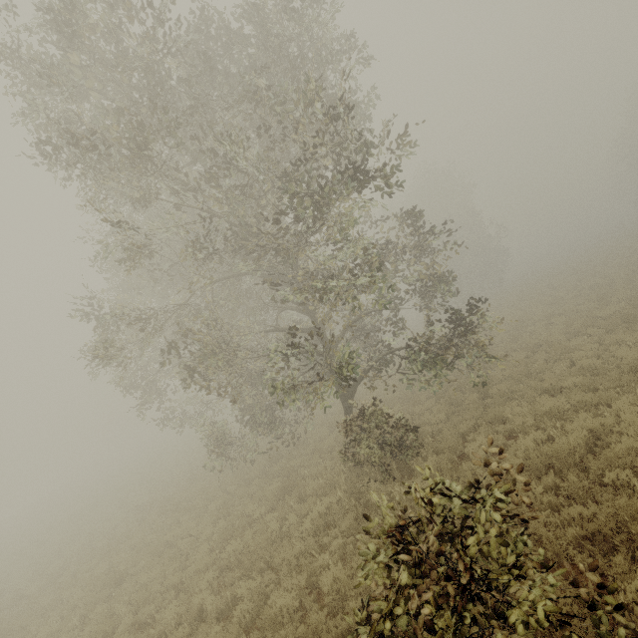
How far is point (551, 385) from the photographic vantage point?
11.0m

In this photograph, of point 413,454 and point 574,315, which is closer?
point 413,454

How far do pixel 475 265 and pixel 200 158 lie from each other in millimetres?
34659

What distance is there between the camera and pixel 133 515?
57.8 feet

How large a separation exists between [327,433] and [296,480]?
430 centimetres

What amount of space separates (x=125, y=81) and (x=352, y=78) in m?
7.36

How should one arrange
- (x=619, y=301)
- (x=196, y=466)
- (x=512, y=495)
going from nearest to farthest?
(x=512, y=495) < (x=619, y=301) < (x=196, y=466)

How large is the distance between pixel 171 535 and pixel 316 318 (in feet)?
33.8

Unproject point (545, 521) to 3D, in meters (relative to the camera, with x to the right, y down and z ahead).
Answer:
(4.06, 3.63, 5.71)

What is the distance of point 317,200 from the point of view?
7582 millimetres

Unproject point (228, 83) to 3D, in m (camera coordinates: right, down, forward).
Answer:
(-3.04, -7.94, 10.75)

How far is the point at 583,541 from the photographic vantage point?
5.29m

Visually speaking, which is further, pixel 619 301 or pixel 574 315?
pixel 574 315

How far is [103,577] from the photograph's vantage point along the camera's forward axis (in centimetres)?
1138

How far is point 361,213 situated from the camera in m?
14.0

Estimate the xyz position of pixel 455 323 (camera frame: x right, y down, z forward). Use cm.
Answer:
(478, 16, 1120)

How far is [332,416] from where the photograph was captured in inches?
759

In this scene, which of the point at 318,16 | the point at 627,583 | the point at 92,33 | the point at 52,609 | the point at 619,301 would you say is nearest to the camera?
the point at 627,583

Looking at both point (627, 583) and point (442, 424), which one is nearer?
point (627, 583)

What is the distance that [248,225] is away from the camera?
9953 mm
